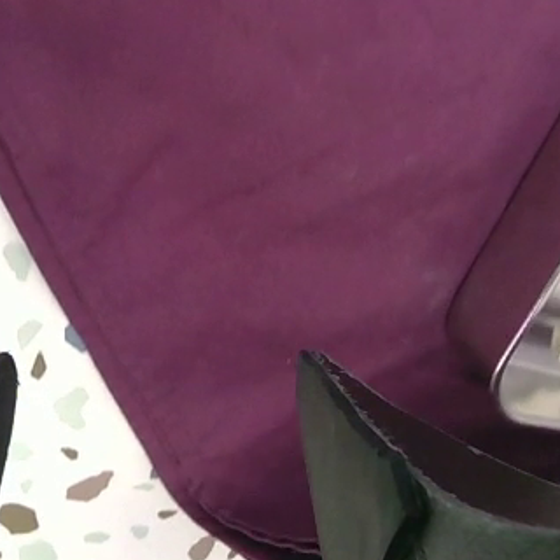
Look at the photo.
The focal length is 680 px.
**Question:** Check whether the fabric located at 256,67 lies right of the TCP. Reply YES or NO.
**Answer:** YES.

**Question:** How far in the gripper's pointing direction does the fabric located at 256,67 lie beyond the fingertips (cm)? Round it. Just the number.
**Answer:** 12

